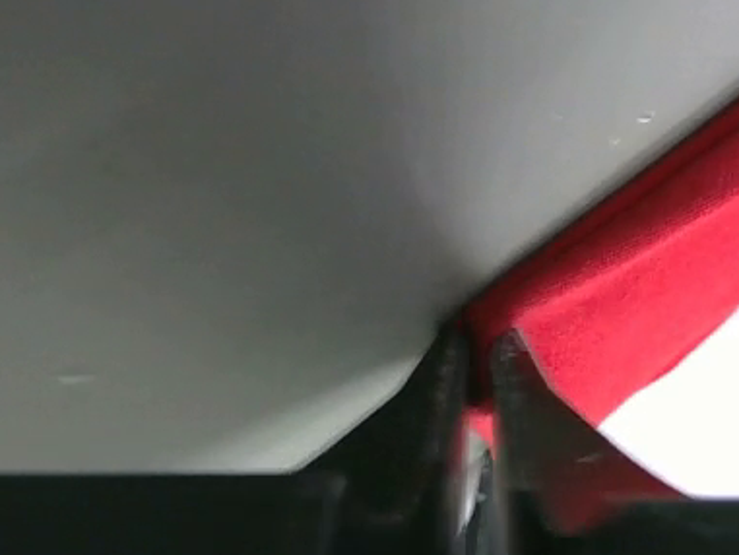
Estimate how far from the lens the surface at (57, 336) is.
74 millimetres
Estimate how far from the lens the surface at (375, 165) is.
83 millimetres
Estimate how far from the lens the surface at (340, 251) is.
95 millimetres
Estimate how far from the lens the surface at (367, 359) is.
136 millimetres
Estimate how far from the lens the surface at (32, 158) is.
55 millimetres
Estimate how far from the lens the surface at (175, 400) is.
101 millimetres
